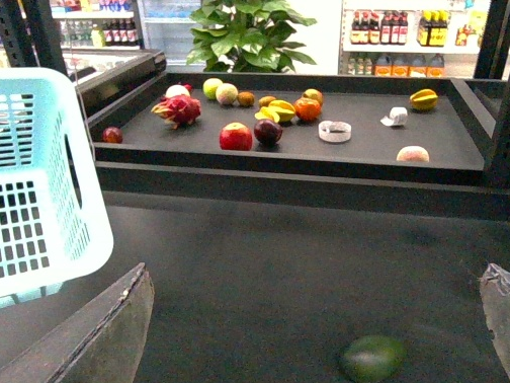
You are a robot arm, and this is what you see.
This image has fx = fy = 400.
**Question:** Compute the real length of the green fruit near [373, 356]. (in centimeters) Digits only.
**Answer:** 8.8

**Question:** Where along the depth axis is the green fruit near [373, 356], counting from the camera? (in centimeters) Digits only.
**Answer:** 53.5

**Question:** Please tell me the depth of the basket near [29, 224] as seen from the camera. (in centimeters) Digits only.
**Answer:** 54.9

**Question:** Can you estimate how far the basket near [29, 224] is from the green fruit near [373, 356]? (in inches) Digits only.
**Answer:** 19.7

